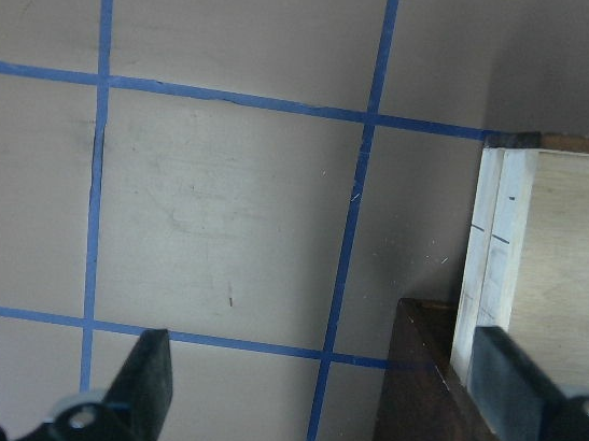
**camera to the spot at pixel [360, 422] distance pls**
~526 mm

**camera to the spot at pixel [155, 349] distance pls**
~130 mm

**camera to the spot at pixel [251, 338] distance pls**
~501 mm

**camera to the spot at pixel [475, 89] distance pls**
~443 mm

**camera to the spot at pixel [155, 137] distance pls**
~451 mm

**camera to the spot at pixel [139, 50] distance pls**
~432 mm

